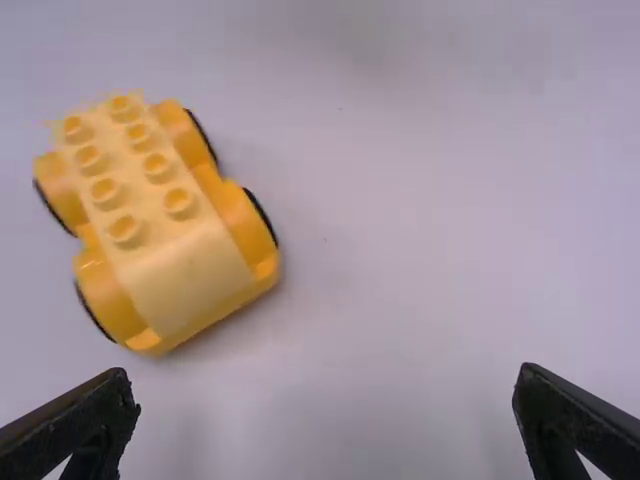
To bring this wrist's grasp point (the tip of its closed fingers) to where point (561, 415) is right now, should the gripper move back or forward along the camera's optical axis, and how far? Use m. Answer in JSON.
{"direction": "back", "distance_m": 0.019}

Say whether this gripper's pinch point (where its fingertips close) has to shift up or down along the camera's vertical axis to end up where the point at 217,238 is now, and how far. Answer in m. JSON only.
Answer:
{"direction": "up", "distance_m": 0.037}

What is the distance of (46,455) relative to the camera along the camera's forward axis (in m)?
0.067

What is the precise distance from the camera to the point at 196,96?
195mm

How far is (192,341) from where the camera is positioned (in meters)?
0.134

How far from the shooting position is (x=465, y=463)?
114 mm

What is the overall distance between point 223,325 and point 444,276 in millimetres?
81

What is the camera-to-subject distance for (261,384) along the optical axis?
12.7 centimetres

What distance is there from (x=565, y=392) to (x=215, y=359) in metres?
0.100

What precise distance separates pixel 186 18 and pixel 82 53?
2.41 inches

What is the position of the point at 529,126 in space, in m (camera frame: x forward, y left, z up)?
(0.181, -0.097, 0.055)

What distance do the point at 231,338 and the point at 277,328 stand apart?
1.6 cm

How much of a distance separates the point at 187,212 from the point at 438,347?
0.300 feet

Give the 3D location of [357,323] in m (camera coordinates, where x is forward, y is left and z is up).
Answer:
(0.136, -0.013, -0.027)

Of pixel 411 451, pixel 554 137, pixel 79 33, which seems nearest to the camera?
pixel 411 451

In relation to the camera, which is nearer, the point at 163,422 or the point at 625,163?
the point at 163,422

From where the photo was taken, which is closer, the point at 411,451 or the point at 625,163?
the point at 411,451

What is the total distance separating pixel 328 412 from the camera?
0.400ft

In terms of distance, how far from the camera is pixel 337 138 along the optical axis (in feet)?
0.589

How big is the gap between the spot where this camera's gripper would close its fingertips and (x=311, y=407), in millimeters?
33

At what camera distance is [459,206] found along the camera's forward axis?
0.524ft

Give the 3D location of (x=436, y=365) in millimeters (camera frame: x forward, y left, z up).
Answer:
(129, -38, -40)

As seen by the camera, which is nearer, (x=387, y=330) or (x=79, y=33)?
(x=387, y=330)

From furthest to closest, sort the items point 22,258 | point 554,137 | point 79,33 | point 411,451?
point 79,33 > point 554,137 > point 22,258 > point 411,451

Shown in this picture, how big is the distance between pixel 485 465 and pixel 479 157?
0.121 metres

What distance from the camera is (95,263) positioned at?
0.371ft

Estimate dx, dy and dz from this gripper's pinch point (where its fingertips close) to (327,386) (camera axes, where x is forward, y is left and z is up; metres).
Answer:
(0.031, -0.001, -0.011)
